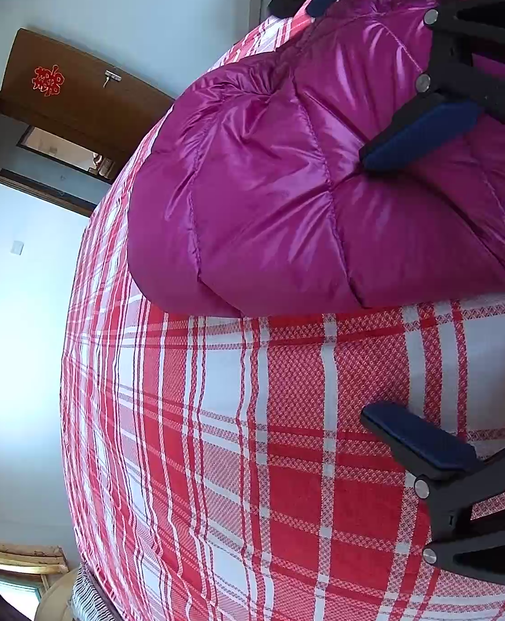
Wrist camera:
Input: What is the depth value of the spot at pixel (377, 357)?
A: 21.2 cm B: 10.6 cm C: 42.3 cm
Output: B
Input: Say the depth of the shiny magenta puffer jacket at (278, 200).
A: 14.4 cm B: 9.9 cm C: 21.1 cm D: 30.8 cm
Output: B
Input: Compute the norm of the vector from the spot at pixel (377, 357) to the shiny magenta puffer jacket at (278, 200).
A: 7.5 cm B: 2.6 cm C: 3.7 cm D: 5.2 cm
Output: A
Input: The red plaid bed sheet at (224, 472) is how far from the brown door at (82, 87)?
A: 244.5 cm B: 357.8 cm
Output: A
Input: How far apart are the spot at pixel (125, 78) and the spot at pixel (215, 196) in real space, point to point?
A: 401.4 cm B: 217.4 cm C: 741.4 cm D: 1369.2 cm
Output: B
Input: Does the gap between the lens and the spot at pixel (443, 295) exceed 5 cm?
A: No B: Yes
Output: B
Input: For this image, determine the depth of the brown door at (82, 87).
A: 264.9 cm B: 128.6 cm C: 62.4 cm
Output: B
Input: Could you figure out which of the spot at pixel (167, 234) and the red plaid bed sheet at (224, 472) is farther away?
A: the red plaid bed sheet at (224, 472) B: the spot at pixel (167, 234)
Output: A
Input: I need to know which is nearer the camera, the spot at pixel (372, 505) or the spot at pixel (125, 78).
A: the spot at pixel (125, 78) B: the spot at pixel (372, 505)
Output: B
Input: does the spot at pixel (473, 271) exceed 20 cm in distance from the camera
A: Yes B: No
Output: B
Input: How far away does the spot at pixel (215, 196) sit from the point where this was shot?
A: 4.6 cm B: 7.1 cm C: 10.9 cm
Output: C
